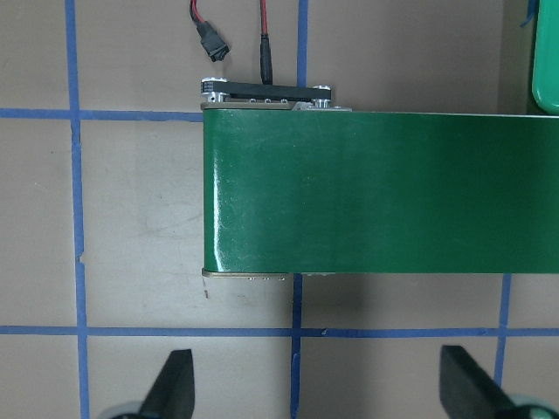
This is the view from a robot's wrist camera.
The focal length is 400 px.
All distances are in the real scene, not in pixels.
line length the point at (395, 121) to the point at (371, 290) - 19 cm
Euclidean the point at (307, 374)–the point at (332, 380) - 3 cm
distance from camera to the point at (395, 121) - 37 cm
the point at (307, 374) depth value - 47 cm
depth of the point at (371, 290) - 46 cm
